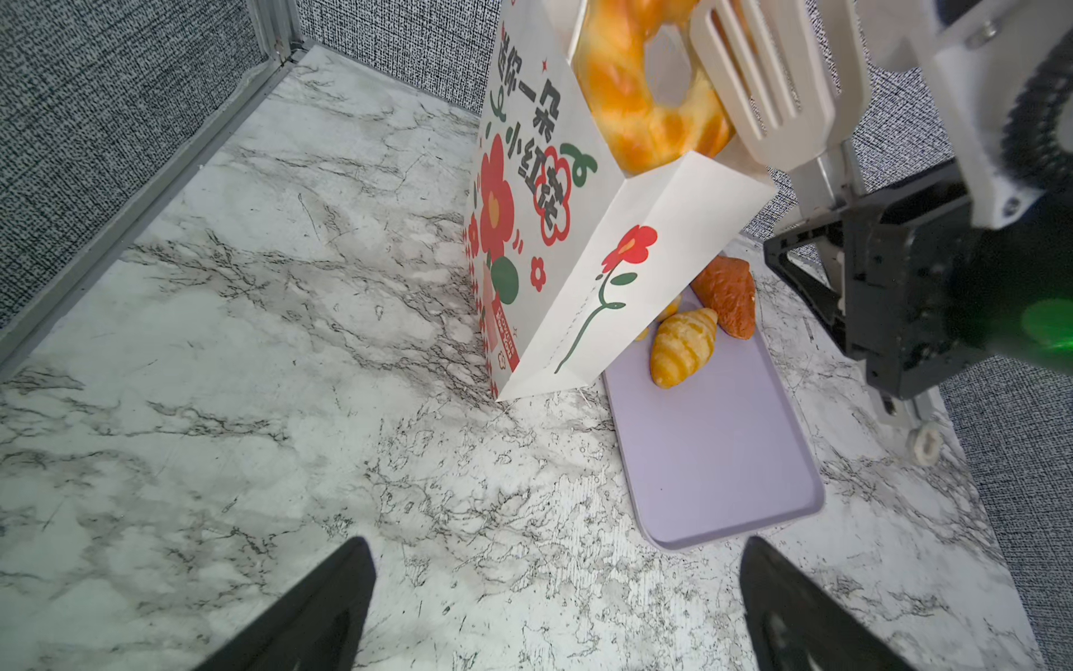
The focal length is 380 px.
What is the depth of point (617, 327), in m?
0.314
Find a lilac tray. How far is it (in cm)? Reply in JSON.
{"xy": [717, 457], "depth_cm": 43.9}
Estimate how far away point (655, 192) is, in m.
0.191
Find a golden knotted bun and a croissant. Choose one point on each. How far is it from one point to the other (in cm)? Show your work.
Golden knotted bun: at (650, 133), depth ≈ 17.4 cm
Croissant: at (683, 345), depth ≈ 44.4 cm
Offset across the image ≈ 14.4 cm
Depth offset = 44.4 - 17.4 = 27.0 cm
Distance = sqrt(offset across the image^2 + depth offset^2) = sqrt(14.4^2 + 27.0^2) = 30.6 cm
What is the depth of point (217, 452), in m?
0.290
